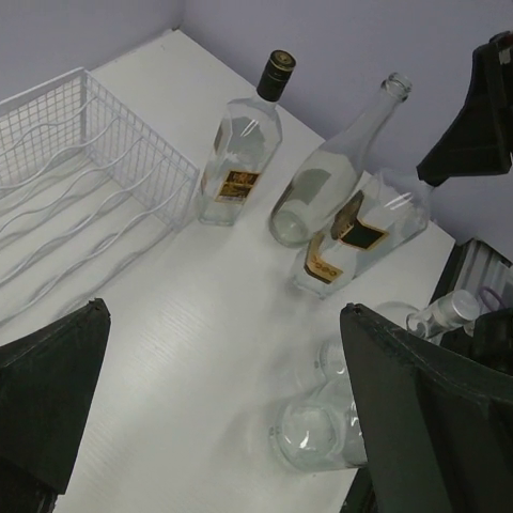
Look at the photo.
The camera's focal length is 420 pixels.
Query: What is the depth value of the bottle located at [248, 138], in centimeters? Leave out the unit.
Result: 50.3
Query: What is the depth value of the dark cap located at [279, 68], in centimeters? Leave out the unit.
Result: 43.2
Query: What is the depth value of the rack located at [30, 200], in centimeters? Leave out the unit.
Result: 56.8
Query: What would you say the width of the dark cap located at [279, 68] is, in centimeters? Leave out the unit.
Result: 2.7
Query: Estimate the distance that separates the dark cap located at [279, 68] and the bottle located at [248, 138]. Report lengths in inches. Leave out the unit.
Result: 3.7
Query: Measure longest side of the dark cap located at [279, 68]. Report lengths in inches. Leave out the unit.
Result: 2.0
